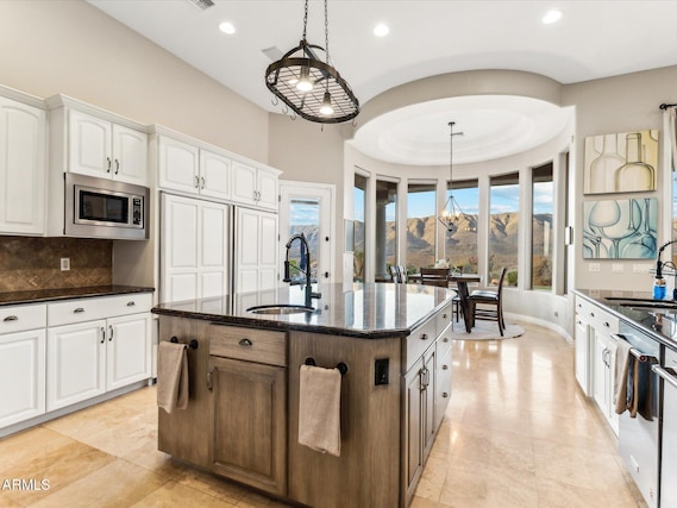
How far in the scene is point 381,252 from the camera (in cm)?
761

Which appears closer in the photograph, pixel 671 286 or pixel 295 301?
pixel 295 301

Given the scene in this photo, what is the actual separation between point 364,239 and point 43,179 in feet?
17.2

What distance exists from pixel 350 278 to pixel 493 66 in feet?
12.1

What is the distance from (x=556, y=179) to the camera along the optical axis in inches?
225

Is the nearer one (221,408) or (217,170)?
(221,408)

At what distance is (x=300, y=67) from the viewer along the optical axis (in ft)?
6.71

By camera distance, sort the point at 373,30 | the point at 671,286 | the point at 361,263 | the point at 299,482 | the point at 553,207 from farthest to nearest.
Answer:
1. the point at 361,263
2. the point at 553,207
3. the point at 373,30
4. the point at 671,286
5. the point at 299,482

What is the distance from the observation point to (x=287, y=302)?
226 cm

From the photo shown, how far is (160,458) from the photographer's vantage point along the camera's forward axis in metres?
2.19

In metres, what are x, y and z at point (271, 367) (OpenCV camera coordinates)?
(-0.31, 0.53, 1.70)

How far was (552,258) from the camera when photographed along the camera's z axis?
5.95 metres

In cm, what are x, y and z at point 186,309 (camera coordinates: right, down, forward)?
(-81, 30, 194)

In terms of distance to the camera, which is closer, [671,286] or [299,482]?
[299,482]

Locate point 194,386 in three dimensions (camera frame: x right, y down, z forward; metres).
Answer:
(-0.78, 0.72, 1.97)

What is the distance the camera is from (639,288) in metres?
4.19

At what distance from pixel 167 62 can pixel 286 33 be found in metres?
1.42

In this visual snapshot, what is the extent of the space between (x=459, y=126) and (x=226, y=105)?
12.3 ft

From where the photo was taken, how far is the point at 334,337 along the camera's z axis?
1561mm

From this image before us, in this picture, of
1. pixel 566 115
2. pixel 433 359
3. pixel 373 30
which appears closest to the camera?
pixel 433 359

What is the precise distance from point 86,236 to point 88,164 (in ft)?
1.90

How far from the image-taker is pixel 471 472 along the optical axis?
203 centimetres

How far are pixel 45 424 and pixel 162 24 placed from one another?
12.0 feet
